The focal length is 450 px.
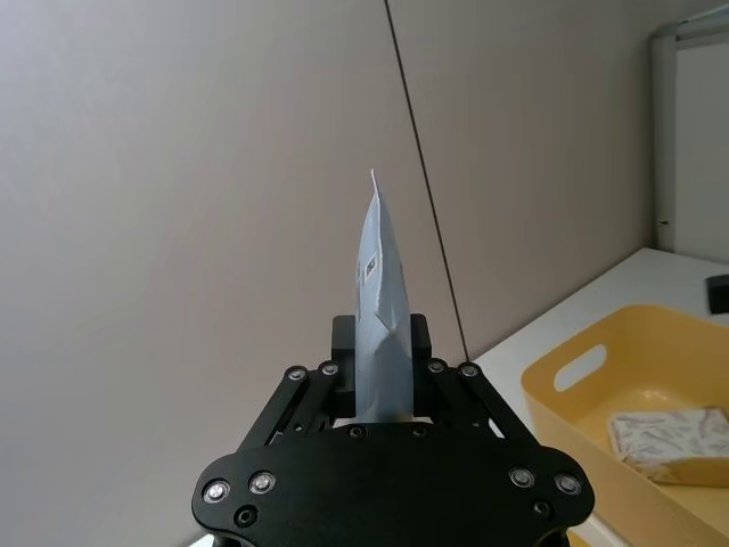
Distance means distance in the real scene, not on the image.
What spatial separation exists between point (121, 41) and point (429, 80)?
1.027ft

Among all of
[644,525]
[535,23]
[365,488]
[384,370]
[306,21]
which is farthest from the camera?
[535,23]

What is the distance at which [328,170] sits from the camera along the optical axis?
0.481m

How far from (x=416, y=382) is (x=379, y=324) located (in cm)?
2.3

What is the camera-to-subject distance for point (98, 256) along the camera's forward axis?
15.50 inches

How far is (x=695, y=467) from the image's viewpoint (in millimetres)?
366

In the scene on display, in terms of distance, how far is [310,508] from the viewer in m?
0.095

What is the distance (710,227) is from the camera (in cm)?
71.3

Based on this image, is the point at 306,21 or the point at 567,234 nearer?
the point at 306,21

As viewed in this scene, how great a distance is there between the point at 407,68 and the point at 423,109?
1.92 inches

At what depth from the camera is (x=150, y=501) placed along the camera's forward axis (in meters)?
0.473

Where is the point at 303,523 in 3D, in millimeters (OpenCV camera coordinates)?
(-12, 51, 92)

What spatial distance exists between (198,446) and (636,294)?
0.674 m

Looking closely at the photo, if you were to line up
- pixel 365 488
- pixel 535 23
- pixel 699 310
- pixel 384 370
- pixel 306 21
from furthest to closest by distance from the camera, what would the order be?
pixel 699 310 → pixel 535 23 → pixel 306 21 → pixel 384 370 → pixel 365 488

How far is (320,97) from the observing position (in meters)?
0.455

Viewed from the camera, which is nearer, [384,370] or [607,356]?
[384,370]

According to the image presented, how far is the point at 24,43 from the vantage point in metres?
0.334

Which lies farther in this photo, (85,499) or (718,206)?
(718,206)

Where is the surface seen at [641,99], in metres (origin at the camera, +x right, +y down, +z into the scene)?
(0.435, -0.274, 0.694)

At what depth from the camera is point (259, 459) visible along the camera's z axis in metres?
0.110

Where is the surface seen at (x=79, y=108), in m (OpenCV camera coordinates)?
(-0.231, -0.135, 0.360)

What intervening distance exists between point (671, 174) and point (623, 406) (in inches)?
16.82

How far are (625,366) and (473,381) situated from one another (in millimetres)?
468
